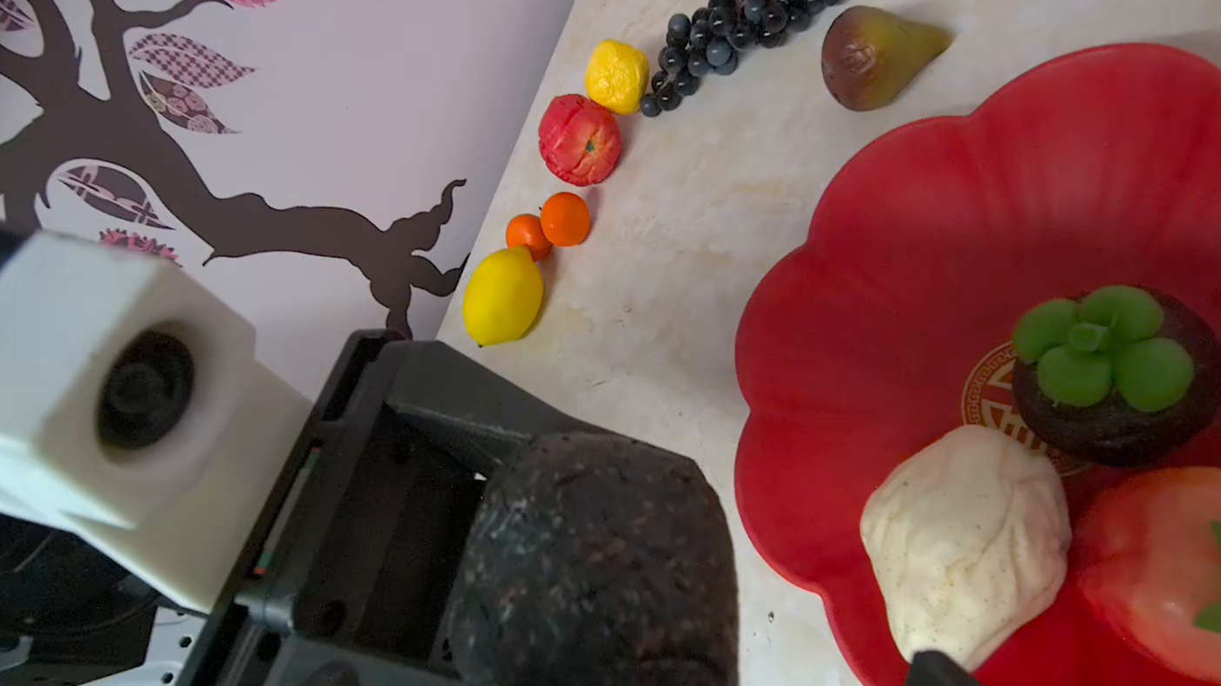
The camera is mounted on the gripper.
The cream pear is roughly 7.9 cm across.
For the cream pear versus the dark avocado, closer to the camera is the dark avocado.
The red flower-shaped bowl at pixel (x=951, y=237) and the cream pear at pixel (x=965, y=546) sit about 15.2 cm from each other.
